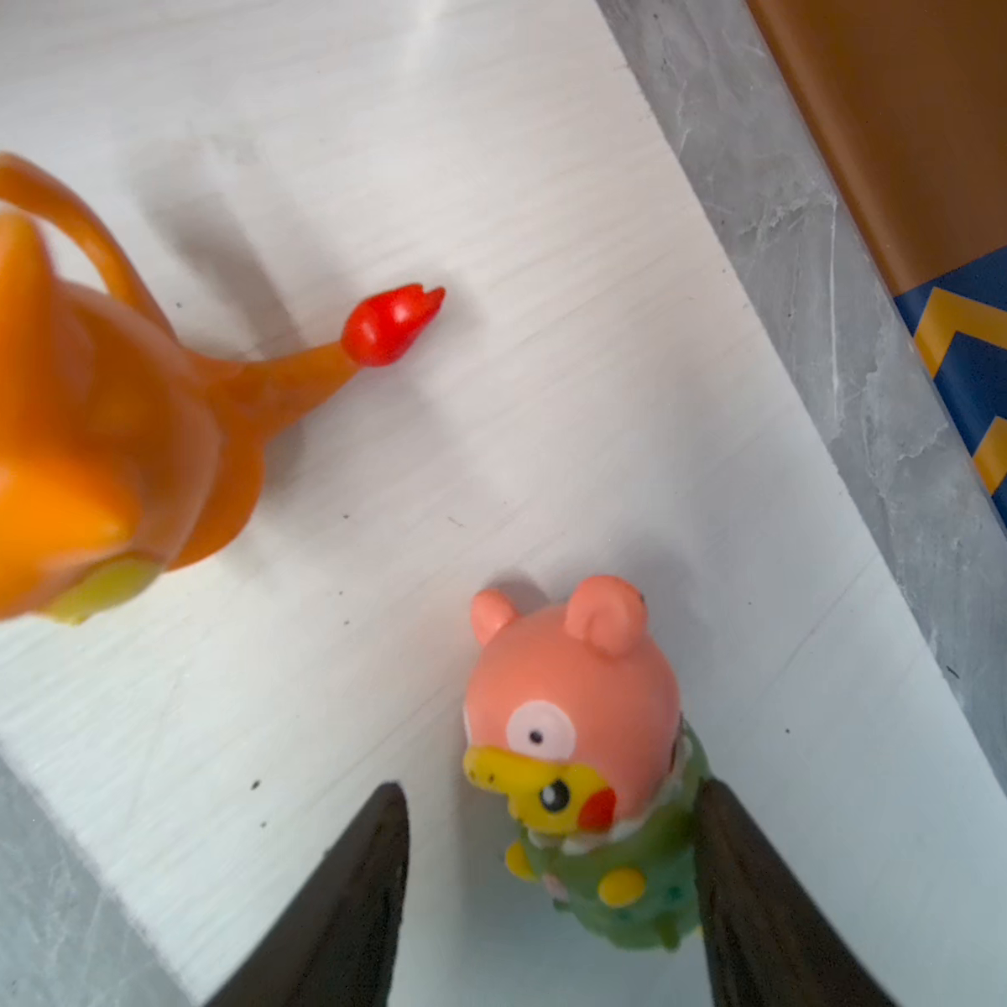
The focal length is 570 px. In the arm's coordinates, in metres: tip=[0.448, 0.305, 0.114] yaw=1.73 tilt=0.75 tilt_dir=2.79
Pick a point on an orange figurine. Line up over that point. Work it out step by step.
Orange figurine: pixel (11, 456)
Spot straight below the gripper: (542, 809)
Offset right in the image ≈ -0.065 m
Offset up in the image ≈ 0.046 m
Image right, in the arm's axes = (cos(yaw), sin(yaw)) = (cos(1.73), sin(1.73)) = (-0.159, 0.987)
Image up, in the arm's axes = (-sin(yaw), cos(yaw)) = (-0.987, -0.159)
Move = offset right × image right + offset up × image up = -0.065 × (-0.159, 0.987) + 0.046 × (-0.987, -0.159) = (-0.035, -0.071) m
Target = tip + move = (0.448, 0.305) + (-0.035, -0.071) = (0.413, 0.234) m
Distance to move = √((-0.035)² + (-0.071)²) = 0.079 m
Lined up before moving (within 0.02 m)? 0.079 ≥ 0.02, so no
